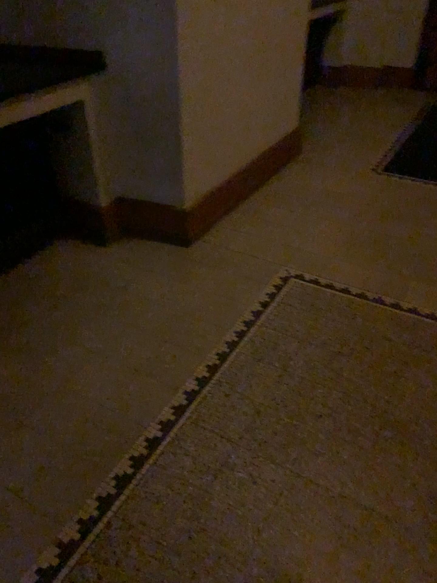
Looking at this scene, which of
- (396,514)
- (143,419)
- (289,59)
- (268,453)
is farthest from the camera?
(289,59)

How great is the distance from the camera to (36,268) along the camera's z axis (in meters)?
2.49

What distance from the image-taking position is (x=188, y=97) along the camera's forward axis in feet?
7.75

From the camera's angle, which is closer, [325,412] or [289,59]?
[325,412]

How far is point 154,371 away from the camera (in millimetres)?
1914

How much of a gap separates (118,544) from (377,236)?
2.12 metres

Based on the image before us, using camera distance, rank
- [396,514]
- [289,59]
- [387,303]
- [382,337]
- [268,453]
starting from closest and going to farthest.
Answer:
[396,514] < [268,453] < [382,337] < [387,303] < [289,59]

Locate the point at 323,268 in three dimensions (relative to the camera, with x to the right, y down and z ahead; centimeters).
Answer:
(55, -9, 252)

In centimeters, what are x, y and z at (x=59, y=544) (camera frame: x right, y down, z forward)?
(-45, 73, 135)

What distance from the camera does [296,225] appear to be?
2.90 m

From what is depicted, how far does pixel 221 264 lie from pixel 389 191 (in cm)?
147

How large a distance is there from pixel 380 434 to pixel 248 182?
6.46 feet

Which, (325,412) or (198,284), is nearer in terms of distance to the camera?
(325,412)

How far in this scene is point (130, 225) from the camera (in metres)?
2.75

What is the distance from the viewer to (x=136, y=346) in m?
2.03

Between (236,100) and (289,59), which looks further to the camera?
(289,59)

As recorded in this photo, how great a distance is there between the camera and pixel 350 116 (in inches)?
186

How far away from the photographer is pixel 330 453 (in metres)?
1.62

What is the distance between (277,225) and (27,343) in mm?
1571

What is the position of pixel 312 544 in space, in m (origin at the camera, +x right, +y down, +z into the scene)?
(0.27, 0.74, 1.37)

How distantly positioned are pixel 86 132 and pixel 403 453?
1.99 meters

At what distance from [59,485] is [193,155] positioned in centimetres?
173

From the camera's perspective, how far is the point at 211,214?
286 centimetres
